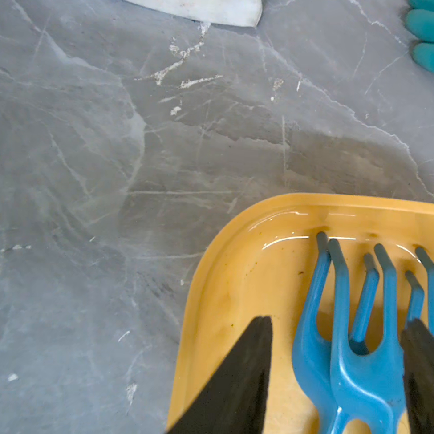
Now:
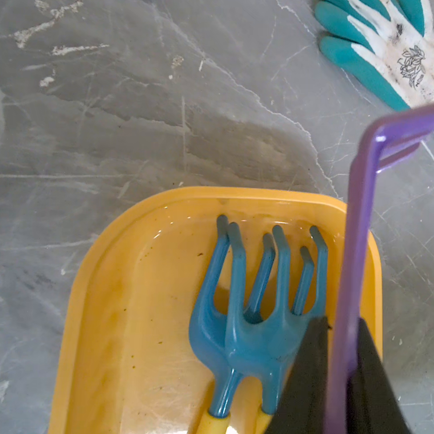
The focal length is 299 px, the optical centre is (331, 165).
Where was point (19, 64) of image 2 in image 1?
[157, 98]
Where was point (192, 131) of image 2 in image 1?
[292, 148]
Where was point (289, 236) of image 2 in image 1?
[393, 256]
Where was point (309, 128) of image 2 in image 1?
[406, 140]
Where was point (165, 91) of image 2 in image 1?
[268, 112]
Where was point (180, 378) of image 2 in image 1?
[283, 408]
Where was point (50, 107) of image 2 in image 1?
[177, 132]
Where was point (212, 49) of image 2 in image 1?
[308, 69]
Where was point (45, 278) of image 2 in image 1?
[168, 287]
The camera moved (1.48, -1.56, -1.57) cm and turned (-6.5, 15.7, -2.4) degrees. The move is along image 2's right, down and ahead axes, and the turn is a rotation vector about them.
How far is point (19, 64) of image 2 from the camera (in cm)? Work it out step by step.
Match in image 1: (157, 98)
Lens distortion: small, but non-square pixels can throw off triangulation
Estimated depth ≈ 18.0 cm
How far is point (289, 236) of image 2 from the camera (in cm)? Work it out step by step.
Match in image 1: (393, 256)
Lens distortion: small, but non-square pixels can throw off triangulation
Estimated depth ≈ 23.8 cm
